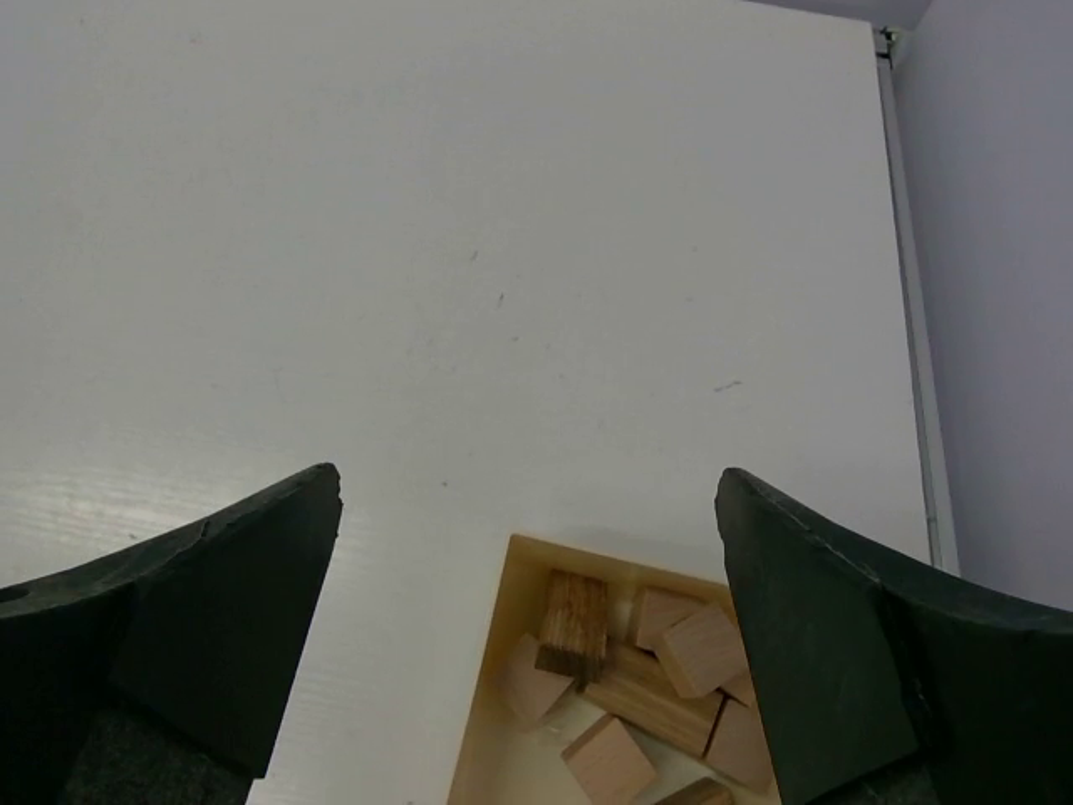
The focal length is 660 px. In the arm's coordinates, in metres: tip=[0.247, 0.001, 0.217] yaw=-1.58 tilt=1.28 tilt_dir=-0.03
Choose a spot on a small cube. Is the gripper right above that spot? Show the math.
Small cube: at (701, 653)
Going straight down, the gripper lands at: (517, 586)
Error right in the picture ~ 0.079 m
Error up in the picture ~ -0.032 m
Picture right, in the arm's axes = (cos(yaw), sin(yaw)) = (cos(-1.58), sin(-1.58)) = (-0.009, -1.000)
Picture up, in the arm's axes = (-sin(yaw), cos(yaw)) = (1.000, -0.009)
Move = error right * picture right + error up * picture up = 0.079 * (-0.009, -1.000) + (-0.032) * (1.000, -0.009) = (-0.033, -0.079) m
Target = tip + move = (0.247, 0.001) + (-0.033, -0.079) = (0.214, -0.078) m
Distance to move = sqrt((-0.033)**2 + (-0.079)**2) = 0.086 m
Lined up (within 0.02 m)? 0.086 >= 0.02, so no
